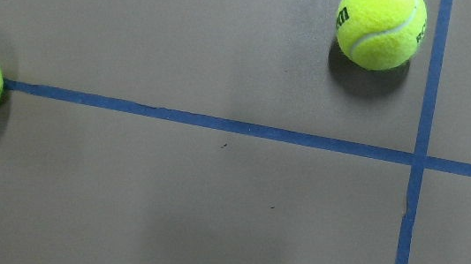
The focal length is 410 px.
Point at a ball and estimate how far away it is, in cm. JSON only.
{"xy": [381, 14], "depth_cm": 27.9}
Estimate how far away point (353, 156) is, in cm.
33.5
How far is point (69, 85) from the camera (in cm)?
35.1
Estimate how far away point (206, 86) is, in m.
0.346
